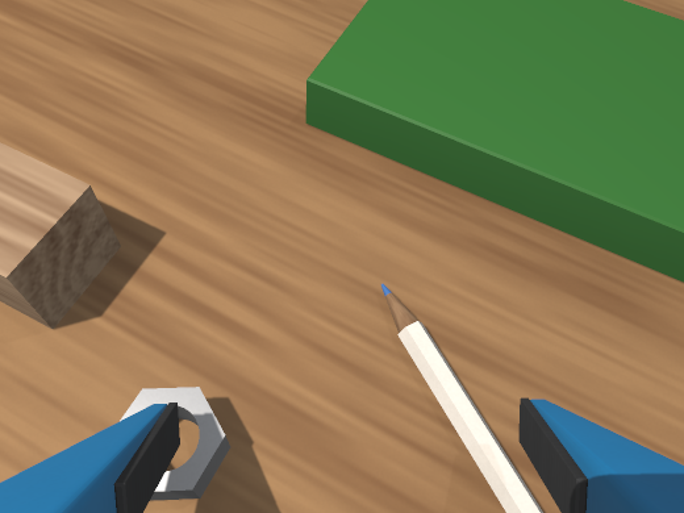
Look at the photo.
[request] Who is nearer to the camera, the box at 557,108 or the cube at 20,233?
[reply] cube
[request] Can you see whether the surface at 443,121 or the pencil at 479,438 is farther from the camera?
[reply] surface at 443,121
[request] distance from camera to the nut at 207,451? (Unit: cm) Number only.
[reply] 15
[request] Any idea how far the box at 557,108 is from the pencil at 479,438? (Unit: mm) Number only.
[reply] 114
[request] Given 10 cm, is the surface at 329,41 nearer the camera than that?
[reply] nope
